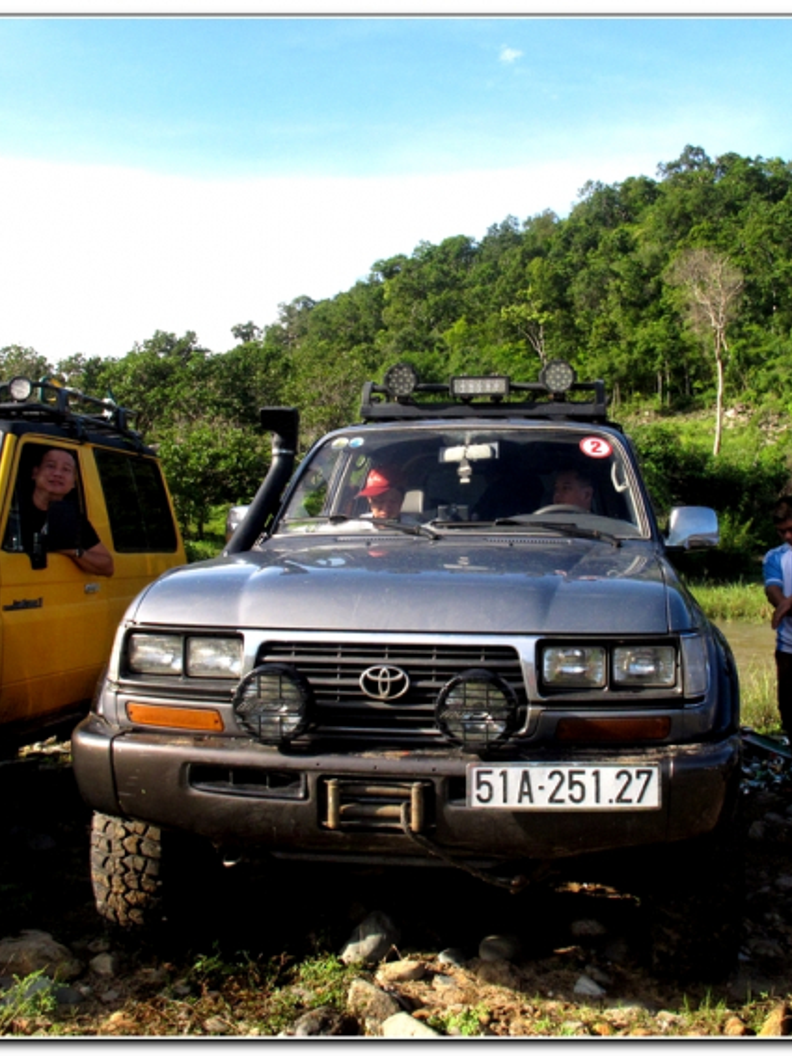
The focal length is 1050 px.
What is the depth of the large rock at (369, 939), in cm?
350.6
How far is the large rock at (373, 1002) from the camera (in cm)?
310.9
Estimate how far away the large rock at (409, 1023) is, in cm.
300.8
